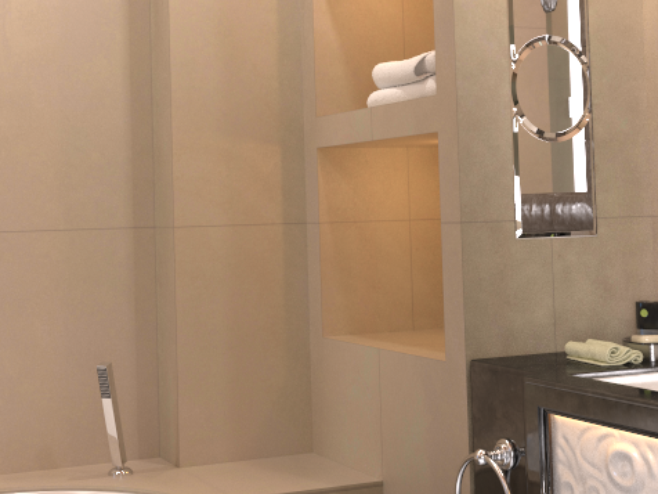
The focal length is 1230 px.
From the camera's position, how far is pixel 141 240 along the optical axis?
3.20 m

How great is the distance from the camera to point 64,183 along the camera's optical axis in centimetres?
311

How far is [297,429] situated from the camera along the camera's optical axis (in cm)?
325

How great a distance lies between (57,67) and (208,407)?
0.95m

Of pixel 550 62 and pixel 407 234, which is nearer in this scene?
pixel 550 62

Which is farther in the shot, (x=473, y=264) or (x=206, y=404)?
(x=206, y=404)

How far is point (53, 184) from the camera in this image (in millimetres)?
3099

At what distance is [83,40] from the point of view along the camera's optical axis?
313cm

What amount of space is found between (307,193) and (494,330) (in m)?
0.81

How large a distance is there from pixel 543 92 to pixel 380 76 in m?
0.47

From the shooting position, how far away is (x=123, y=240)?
10.4 ft

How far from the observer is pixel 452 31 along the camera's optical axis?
256 cm

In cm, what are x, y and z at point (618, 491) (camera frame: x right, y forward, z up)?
(48, 213, -41)

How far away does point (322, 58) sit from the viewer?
318cm

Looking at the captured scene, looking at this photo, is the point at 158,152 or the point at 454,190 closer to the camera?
the point at 454,190

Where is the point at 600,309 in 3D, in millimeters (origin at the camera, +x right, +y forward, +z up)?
(590, 2723, -133)

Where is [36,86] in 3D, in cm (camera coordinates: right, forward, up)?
(-75, 307, 41)

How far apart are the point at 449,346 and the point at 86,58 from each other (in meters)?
1.23

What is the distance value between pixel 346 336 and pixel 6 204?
0.93m

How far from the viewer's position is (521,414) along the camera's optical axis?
240 cm

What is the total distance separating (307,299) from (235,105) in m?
0.54
